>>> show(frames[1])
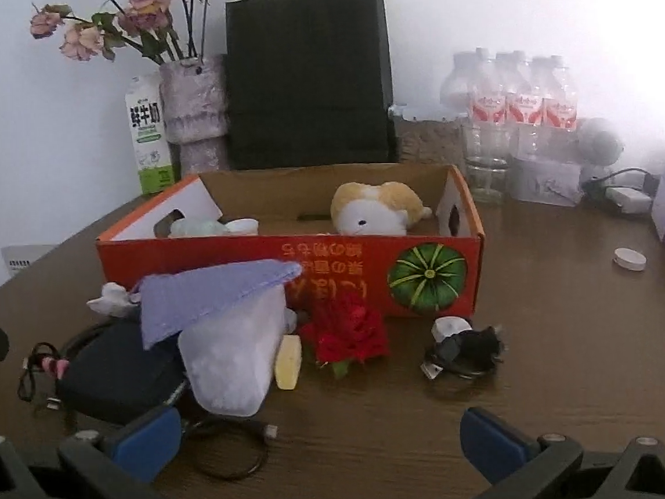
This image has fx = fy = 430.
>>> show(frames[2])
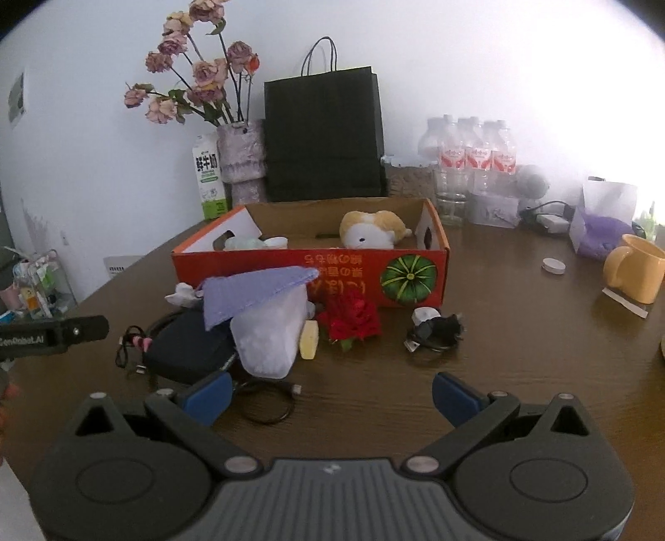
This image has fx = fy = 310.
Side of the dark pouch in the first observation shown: left.
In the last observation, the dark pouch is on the left.
